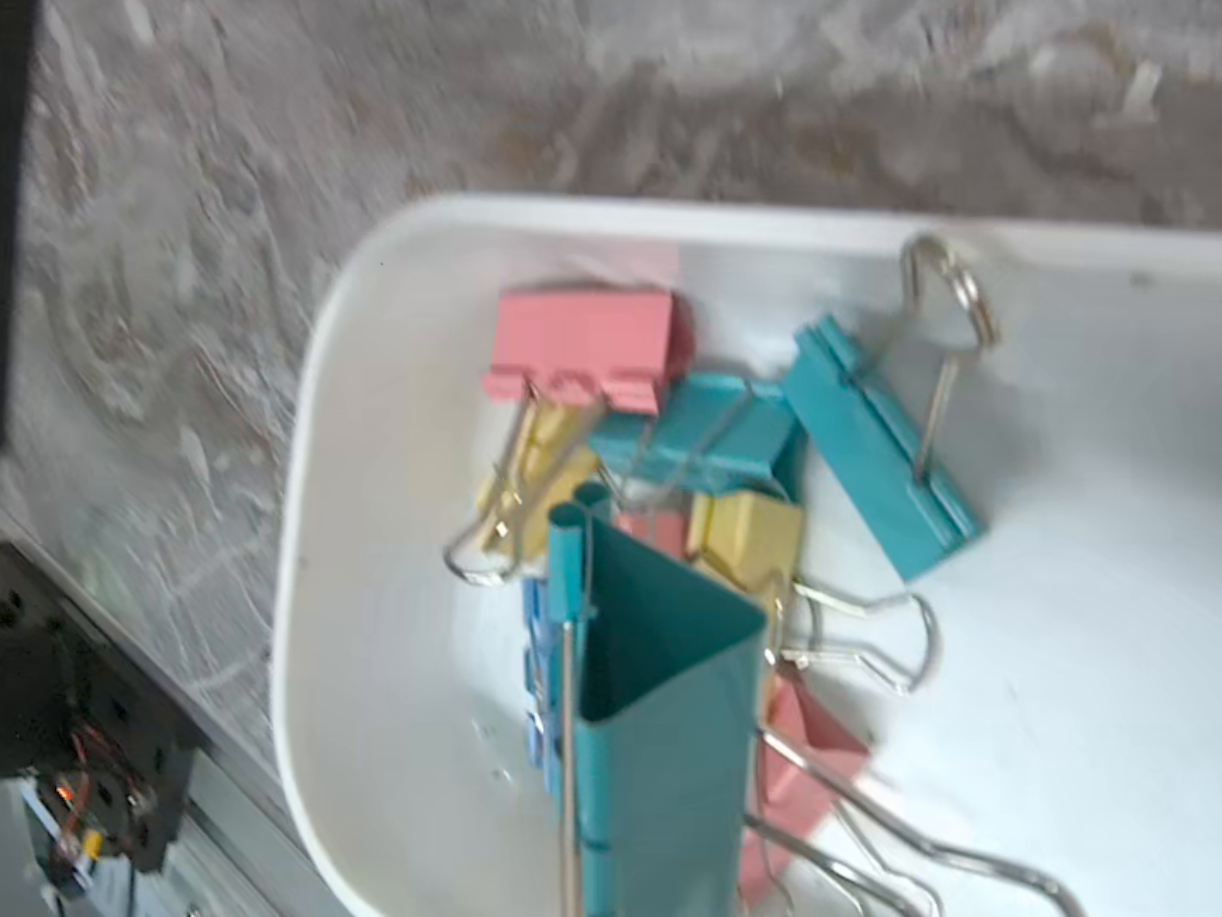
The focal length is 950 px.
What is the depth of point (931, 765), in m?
0.211
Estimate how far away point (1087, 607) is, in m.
0.189
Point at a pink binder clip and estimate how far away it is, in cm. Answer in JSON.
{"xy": [582, 347], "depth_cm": 23.7}
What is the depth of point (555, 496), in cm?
25.6
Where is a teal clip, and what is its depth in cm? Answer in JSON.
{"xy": [722, 441], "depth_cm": 22.0}
